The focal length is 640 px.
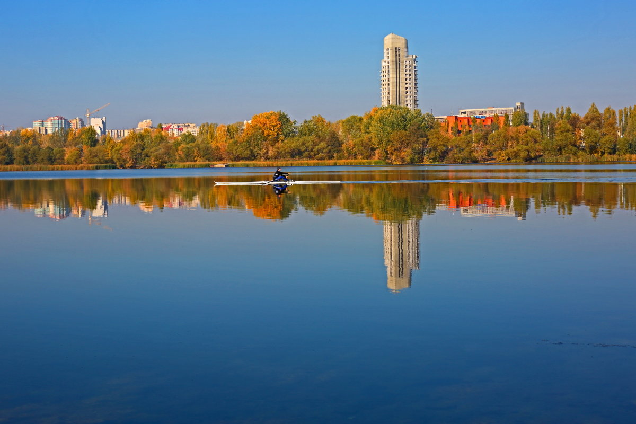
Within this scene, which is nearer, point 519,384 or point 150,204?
point 519,384

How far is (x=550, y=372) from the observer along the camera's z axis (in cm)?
714

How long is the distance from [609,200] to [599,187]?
10.0 meters

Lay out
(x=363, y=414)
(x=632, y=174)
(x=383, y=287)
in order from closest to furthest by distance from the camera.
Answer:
(x=363, y=414)
(x=383, y=287)
(x=632, y=174)

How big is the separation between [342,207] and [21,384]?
21155mm

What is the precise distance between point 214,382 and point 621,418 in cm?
409

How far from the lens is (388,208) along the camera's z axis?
1026 inches

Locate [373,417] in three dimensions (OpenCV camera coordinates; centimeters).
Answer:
(53, 196, 613)

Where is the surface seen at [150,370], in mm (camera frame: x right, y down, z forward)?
(-1929, 1825, 7391)

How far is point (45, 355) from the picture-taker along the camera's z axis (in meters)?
8.02

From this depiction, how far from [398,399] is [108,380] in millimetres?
3197

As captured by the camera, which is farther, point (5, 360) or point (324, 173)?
point (324, 173)

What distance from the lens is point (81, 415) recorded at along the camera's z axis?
6.27 meters

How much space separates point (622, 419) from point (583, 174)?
183 ft

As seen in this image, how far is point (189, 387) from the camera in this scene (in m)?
6.90

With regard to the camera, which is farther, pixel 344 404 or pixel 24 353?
pixel 24 353

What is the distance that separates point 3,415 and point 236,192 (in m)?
34.7

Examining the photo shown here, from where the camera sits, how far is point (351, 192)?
38.3 meters

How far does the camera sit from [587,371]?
23.4 ft

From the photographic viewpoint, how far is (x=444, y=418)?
6.09 metres

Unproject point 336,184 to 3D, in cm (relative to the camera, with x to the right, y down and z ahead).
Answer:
(138, -210, 4847)

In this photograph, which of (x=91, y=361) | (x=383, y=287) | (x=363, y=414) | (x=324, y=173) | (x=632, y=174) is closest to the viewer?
(x=363, y=414)

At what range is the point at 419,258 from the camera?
14.3 meters
